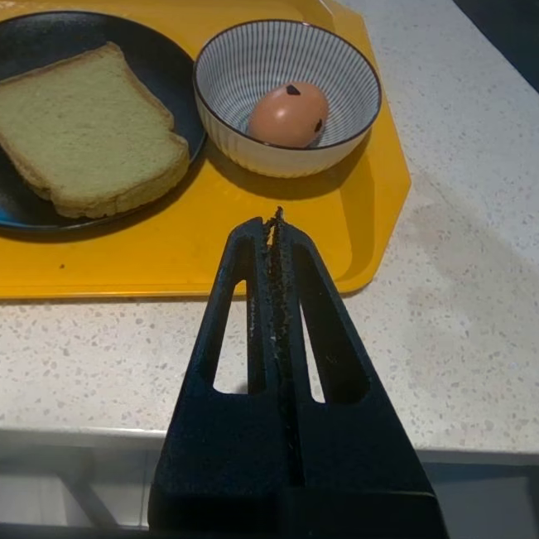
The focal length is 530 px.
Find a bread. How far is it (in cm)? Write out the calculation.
Pixel: (81, 130)
Edges: (18, 172), (153, 96)
Apparent size = √((153 − 18)² + (172 − 96)²) = 155 px
Actual size ≈ 10.2 cm
Distance from the camera = focal length × actual size / apparent size = 530 × 10.2 / 155 = 34.9 cm
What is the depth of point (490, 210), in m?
0.374
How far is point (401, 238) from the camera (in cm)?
35.7
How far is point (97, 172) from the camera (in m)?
0.323
